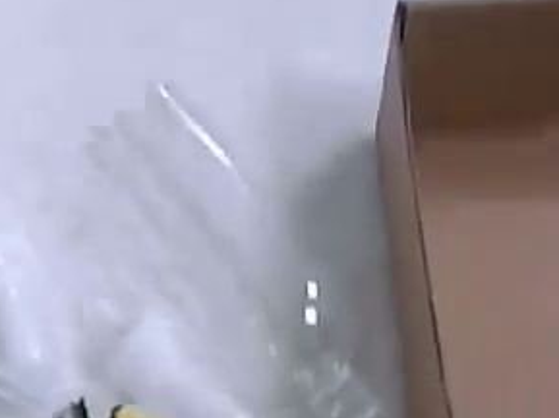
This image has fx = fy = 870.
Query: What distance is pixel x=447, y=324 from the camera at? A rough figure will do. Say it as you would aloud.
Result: twenty-five centimetres
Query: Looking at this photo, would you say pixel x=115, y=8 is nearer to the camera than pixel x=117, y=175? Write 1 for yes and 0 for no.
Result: 0
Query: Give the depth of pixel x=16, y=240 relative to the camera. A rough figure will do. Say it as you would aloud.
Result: twenty-eight centimetres
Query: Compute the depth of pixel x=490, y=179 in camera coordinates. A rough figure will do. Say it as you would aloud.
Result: twenty-eight centimetres
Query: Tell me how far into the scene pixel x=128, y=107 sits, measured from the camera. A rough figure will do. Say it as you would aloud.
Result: thirty-one centimetres
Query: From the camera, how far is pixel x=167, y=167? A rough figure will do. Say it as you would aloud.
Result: thirty centimetres
